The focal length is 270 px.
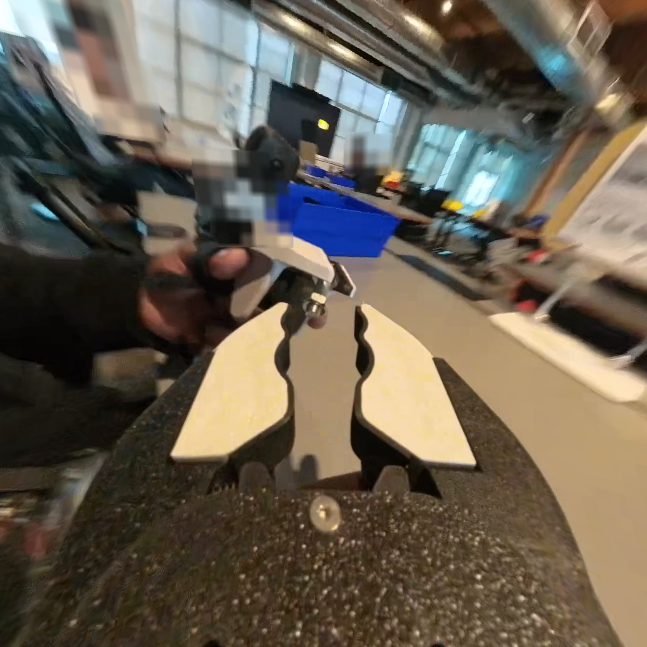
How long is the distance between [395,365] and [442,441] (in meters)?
0.027

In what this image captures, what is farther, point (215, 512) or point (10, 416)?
point (10, 416)

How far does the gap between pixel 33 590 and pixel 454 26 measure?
266.26 inches

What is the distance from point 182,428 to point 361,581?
0.050 metres

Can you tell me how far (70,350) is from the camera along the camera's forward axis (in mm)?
247

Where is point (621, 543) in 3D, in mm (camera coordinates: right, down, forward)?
(229, 169, 208)

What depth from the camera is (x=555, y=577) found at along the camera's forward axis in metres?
0.045

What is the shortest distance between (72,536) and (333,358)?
0.258 meters

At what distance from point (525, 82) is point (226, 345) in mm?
7432

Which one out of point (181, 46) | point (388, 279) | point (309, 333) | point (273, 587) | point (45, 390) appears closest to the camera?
point (273, 587)

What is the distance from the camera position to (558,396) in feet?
1.187

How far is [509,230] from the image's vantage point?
3.712 metres

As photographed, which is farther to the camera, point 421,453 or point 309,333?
point 309,333

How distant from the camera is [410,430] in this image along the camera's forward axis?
6.7cm

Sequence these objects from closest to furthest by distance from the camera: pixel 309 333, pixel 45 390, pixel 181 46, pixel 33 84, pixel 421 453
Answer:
pixel 421 453 < pixel 45 390 < pixel 309 333 < pixel 33 84 < pixel 181 46

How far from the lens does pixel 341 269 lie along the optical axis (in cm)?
16.2

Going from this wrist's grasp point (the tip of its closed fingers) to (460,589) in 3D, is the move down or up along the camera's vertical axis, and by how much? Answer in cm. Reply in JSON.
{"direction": "down", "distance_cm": 5.0}

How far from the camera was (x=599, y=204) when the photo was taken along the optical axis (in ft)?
1.599

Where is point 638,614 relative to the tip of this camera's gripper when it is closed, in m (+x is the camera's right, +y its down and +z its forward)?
(0.198, 0.193, 0.027)

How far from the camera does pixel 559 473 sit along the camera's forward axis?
249 millimetres

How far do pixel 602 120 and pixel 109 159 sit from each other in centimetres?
699.8

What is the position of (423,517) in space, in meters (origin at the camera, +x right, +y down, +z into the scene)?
(0.018, 0.034, 0.048)

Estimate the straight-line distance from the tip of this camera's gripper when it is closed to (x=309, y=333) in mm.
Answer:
187

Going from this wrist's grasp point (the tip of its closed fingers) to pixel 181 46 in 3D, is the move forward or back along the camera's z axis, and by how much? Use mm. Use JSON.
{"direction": "forward", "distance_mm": 4518}

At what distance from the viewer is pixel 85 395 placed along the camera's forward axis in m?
0.176

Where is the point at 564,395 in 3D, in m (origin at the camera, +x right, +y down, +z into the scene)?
(0.328, 0.098, 0.368)

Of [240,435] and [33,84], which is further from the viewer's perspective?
[33,84]
